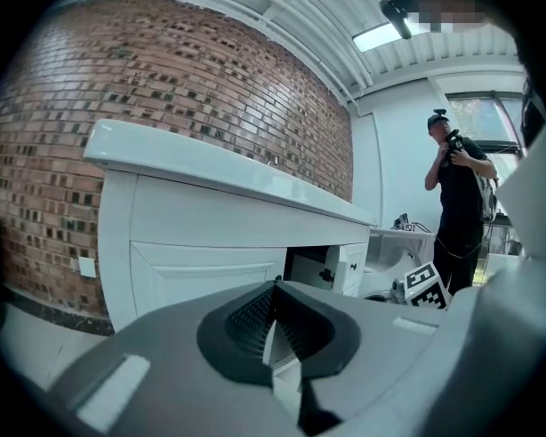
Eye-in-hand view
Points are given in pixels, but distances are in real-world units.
**How far is it from the point at x=298, y=139 over to the point at x=335, y=174?**
24.6 inches.

**dist the cabinet near x=195, y=266 to the point at x=357, y=148?**
86.3 inches.

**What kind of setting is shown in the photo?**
It is an indoor room with a brick wall and a white ceiling.

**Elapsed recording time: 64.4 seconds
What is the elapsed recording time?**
64.4 seconds

**Compared to the point at x=289, y=196, how much farther from the lens is the point at x=357, y=148?**
53.1 inches.

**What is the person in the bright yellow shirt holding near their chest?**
The person's shirt is black, not bright yellow, and they are holding a dark object near their chest.

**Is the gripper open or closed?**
It appears closed.

